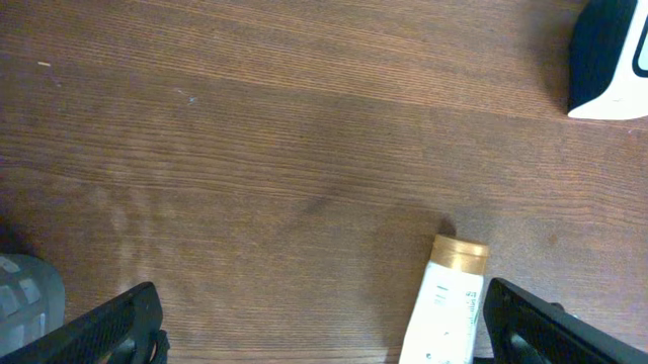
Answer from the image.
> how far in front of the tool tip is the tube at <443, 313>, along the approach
13.7 centimetres
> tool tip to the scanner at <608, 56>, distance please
36.1 centimetres
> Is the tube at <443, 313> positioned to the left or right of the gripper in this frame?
right
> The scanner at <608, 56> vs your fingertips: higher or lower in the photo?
higher
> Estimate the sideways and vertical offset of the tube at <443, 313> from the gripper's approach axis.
10.5 centimetres right, 15.9 centimetres down
